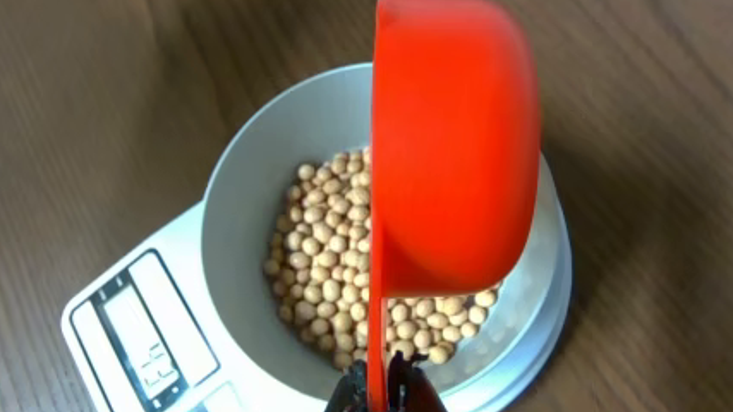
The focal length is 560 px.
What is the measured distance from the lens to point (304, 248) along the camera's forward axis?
220mm

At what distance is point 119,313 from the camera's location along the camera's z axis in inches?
10.10

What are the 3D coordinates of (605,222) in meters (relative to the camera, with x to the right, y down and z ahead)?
(0.110, 0.008, 0.256)

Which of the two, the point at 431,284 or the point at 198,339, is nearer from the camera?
the point at 431,284

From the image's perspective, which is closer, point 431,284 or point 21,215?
point 431,284

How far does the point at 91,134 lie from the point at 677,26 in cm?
31.9

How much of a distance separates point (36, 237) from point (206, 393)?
0.460 feet

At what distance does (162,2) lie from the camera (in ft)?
1.109

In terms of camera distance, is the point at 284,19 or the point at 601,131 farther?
the point at 284,19

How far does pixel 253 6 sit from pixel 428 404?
29.7 centimetres

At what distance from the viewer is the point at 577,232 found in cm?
25.6

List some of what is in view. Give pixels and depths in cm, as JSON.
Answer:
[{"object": "red scoop", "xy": [454, 136], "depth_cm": 9.3}]

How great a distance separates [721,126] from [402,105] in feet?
0.776

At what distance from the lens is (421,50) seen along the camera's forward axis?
0.319 ft

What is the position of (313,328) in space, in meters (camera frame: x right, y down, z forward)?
(-0.020, 0.046, 0.208)

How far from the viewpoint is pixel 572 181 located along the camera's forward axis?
0.868ft

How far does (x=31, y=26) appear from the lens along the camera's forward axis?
34.8cm

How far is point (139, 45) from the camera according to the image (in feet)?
1.083
